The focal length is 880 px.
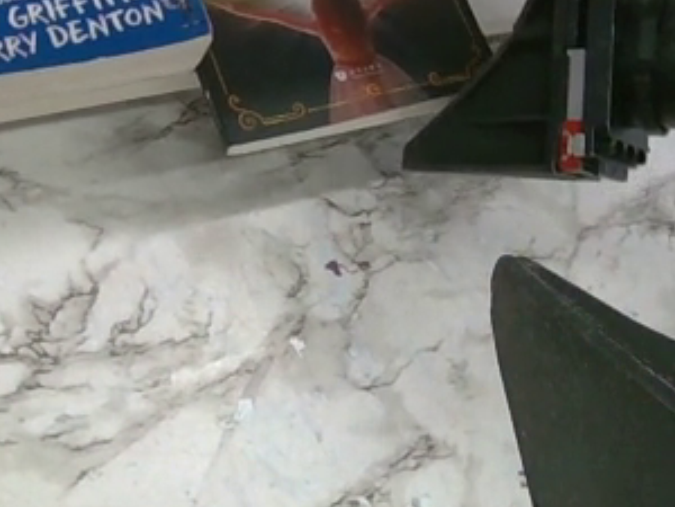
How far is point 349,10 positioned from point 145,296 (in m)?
0.166

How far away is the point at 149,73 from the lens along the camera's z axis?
36.2 centimetres

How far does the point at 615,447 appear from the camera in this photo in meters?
0.104

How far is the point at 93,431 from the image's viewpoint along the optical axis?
1.253 ft

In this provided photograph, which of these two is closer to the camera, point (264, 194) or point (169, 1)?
point (169, 1)

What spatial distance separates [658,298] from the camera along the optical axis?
0.531 metres

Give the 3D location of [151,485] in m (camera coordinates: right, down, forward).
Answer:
(-0.080, 0.099, 0.385)

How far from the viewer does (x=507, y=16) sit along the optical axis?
0.471 metres

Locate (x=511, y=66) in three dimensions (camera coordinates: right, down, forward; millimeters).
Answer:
(77, -83, 390)

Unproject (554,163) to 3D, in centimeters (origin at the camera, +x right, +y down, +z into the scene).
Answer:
(8.7, -3.7, 36.2)

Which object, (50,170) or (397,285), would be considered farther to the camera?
(397,285)

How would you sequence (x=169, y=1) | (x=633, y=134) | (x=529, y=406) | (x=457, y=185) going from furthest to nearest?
1. (x=457, y=185)
2. (x=633, y=134)
3. (x=169, y=1)
4. (x=529, y=406)

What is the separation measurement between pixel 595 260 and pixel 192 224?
0.781ft

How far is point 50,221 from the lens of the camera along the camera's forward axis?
15.87 inches

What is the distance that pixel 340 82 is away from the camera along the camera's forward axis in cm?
39.8

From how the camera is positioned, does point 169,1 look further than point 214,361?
No

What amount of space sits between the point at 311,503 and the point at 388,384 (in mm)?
70

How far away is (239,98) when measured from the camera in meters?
0.377

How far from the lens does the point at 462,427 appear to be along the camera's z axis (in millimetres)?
453

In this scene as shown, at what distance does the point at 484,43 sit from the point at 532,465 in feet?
1.072

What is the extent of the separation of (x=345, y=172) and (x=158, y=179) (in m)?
0.103

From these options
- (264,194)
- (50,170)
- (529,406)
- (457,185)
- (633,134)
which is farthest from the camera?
(457,185)

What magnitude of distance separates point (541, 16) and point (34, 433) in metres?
0.278
